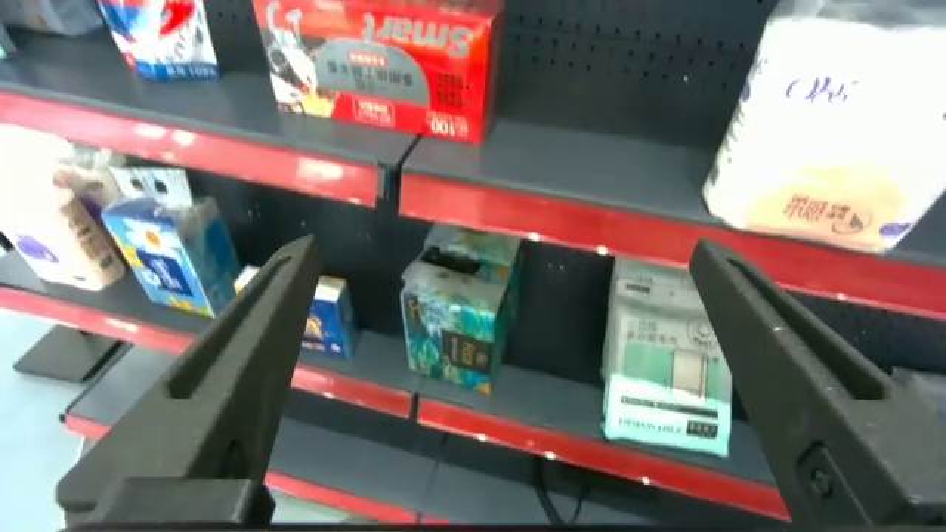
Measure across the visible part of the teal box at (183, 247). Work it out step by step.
Actual size ≈ 15.4 cm
Edge pixels: (137, 275), (223, 224)
Size in the image = √((223 - 137)² + (275 - 224)²) = 100 px
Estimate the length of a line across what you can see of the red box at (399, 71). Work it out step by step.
Actual size ≈ 22.8 cm
Edge pixels: (271, 71), (495, 71)
Size in the image = 495 - 271 = 224 px
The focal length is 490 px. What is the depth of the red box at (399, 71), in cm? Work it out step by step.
Distance = focal length · actual size / size in the image = 490 · 22.8 / 224 = 49.9 cm
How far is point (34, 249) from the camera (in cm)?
76.2
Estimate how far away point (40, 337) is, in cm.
120.9
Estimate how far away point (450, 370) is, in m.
0.691
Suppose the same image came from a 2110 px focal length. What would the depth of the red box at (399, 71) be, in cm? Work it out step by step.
Distance = focal length · actual size / size in the image = 2110 · 22.8 / 224 = 214.8 cm
